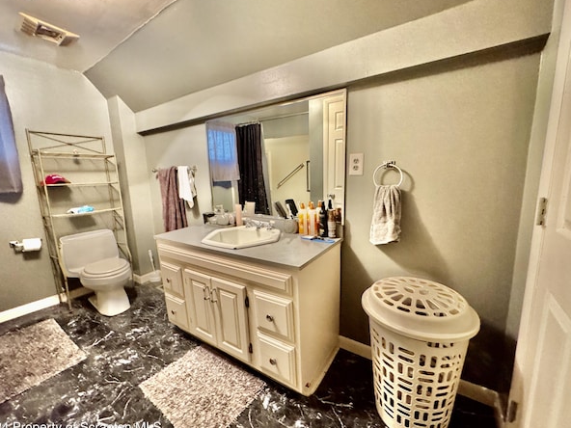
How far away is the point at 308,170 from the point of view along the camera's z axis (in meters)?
1.74

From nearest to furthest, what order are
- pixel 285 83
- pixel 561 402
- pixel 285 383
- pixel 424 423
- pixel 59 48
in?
pixel 561 402
pixel 424 423
pixel 285 383
pixel 285 83
pixel 59 48

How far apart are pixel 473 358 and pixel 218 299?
4.90 feet

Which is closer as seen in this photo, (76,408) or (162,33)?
(76,408)

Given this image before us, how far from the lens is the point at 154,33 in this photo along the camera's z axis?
1683 mm

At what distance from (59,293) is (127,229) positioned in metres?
0.89

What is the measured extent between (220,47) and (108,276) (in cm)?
208

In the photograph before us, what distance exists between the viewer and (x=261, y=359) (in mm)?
1423

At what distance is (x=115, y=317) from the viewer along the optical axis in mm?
2185

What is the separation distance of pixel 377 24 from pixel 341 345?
1993 millimetres

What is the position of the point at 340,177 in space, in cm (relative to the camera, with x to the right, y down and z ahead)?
(36, -24, 161)

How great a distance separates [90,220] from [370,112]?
9.79 ft

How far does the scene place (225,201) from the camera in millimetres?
2259

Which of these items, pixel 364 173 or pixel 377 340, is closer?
pixel 377 340

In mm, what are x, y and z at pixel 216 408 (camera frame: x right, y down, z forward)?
(-385, 1079, 1320)

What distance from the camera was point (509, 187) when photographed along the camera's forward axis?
46.6 inches

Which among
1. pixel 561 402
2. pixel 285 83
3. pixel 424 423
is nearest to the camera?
pixel 561 402

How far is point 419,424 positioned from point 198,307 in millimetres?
1382

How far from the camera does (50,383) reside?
1482mm

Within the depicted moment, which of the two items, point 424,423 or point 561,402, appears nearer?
point 561,402

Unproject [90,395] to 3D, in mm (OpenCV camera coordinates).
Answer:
(-1171, 1089, 1398)

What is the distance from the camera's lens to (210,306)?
158cm

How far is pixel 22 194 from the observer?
2.18 metres
